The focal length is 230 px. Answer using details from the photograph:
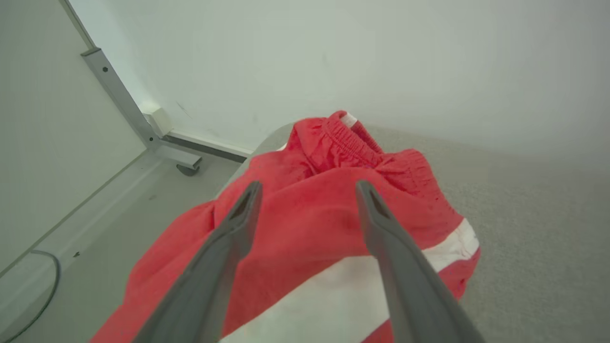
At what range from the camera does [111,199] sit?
2.332ft

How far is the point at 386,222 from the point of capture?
8.2 centimetres

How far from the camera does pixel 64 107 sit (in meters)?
0.529

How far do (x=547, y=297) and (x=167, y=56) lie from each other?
0.772m

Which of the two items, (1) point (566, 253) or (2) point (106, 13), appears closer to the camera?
(1) point (566, 253)

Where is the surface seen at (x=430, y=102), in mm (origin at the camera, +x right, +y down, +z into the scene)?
(220, -144, 411)

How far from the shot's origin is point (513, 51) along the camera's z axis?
1.049 ft

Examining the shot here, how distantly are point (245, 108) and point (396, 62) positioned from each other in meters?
0.364

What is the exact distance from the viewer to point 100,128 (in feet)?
2.029

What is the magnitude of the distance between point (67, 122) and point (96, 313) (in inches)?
18.46

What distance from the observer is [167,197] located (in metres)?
0.733

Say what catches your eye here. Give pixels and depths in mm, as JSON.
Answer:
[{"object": "wall", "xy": [357, 57], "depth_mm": 406}, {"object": "floor", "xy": [95, 209], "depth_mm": 675}, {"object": "bunched garment", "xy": [305, 229], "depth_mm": 125}]

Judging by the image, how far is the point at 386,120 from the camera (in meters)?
0.467

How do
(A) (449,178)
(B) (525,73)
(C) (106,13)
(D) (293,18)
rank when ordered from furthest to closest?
(C) (106,13)
(D) (293,18)
(B) (525,73)
(A) (449,178)

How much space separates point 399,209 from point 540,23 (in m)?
0.379

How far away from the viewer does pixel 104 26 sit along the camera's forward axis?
561 millimetres

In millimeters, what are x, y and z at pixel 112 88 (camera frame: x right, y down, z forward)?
(-520, -252, 593)

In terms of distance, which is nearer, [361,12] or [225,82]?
[361,12]
